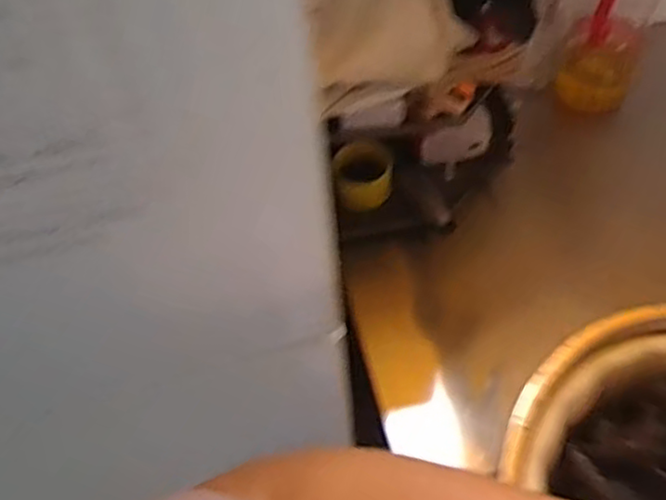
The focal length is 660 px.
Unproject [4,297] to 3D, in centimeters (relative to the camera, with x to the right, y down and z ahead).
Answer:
(-14.4, 1.9, 30.3)

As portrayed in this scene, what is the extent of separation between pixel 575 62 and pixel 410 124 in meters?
0.407

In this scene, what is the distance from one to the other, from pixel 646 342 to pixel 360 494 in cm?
31.5

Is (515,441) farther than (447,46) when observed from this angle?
No

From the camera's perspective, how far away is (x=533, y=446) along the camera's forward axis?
17.98 inches

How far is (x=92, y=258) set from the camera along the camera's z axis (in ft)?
1.008

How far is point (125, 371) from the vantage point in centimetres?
37.6

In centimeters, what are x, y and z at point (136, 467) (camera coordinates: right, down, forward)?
(-11.5, 12.6, 41.5)

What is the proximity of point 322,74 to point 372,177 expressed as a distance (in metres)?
0.240

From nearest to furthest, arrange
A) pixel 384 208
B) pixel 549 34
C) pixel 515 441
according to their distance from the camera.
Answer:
1. pixel 515 441
2. pixel 384 208
3. pixel 549 34

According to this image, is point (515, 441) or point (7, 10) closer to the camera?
point (7, 10)

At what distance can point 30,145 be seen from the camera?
250 mm

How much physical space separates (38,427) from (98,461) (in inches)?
1.90

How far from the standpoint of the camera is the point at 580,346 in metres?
0.486

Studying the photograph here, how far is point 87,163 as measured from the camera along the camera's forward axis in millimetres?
264

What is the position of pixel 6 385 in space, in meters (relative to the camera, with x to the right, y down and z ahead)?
(-0.157, 0.063, 0.338)

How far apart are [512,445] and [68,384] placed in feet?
0.913

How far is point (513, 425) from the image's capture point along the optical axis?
0.455 meters

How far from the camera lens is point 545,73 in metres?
0.965

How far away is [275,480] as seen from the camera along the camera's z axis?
29.9 centimetres

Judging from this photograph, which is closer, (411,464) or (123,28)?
(123,28)

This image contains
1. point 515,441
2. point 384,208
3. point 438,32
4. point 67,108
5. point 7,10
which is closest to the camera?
point 7,10

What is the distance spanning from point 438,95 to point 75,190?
1.476ft
